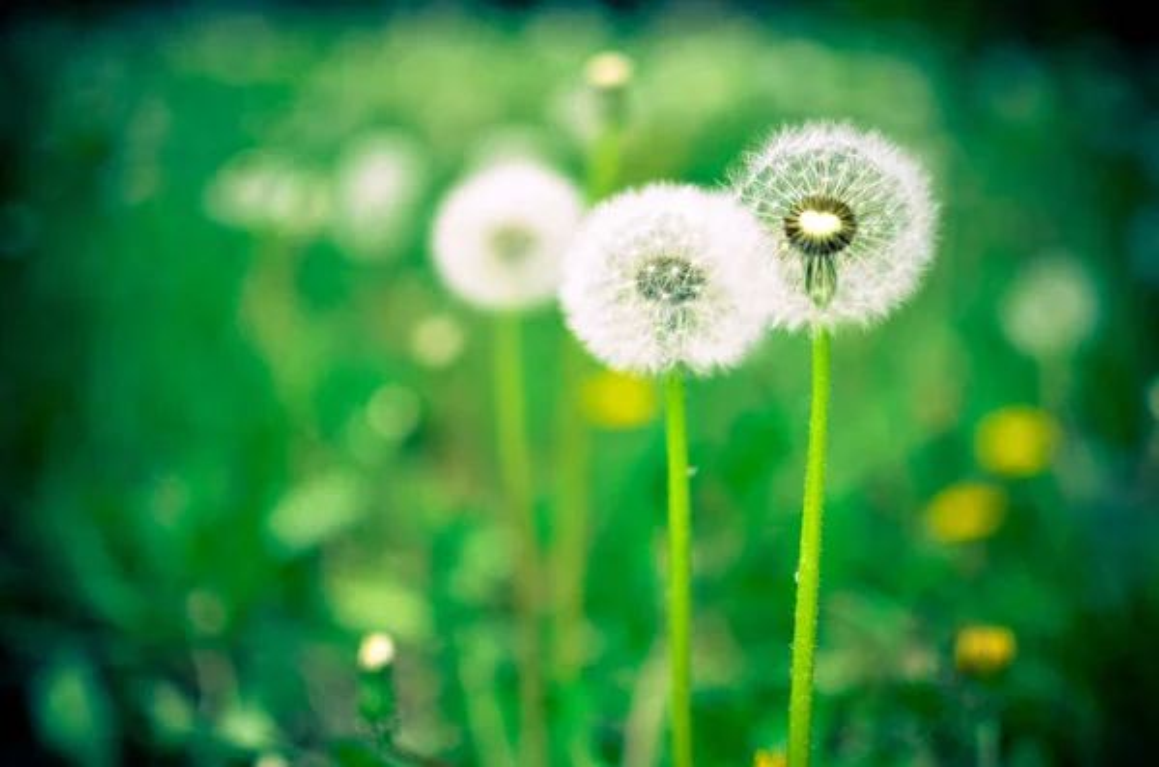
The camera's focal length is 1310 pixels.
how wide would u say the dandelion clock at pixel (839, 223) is about 4.4 centimetres
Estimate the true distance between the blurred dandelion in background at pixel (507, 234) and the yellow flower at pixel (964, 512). about 19.3 centimetres
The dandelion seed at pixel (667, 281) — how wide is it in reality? about 4.7 centimetres
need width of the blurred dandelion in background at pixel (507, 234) about 4.4 centimetres
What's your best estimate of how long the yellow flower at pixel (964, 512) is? about 3.0 centimetres
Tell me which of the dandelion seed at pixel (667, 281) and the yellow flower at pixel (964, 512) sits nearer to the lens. the dandelion seed
